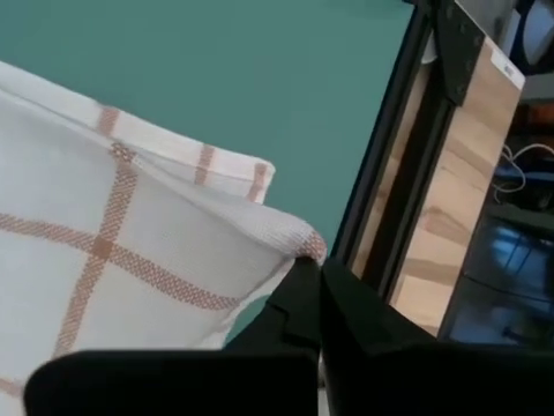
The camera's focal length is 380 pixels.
### What's the distance to the point at (96,267) from the camera position?
(A) 17in
(B) 8in
(C) 4in
(D) 2in
(B) 8in

### Please tell me the depth of the point at (231,151) as seen from the camera.
(A) 9in
(B) 2in
(C) 5in
(A) 9in

### closer to camera: the point at (314,135) or the point at (8,53)?
(A) the point at (8,53)
(B) the point at (314,135)
(A) the point at (8,53)

### Depth to the point at (500,108), please.
(A) 15in
(B) 26in
(C) 48in
(A) 15in

